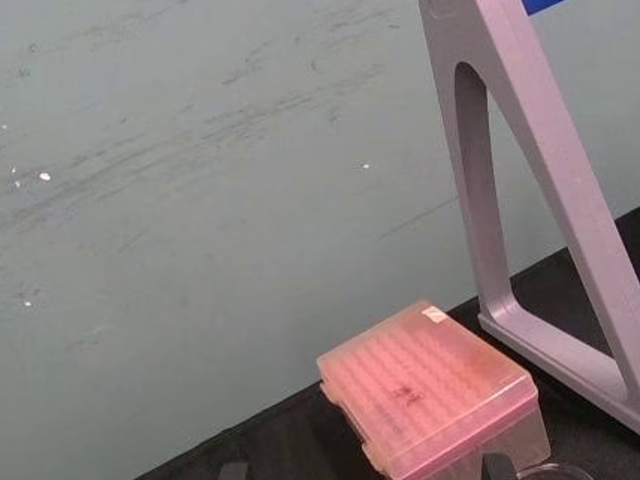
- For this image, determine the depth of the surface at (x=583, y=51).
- That's 0.733m.
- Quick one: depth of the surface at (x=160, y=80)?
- Approximately 0.627m.
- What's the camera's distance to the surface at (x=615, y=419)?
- 0.282m.
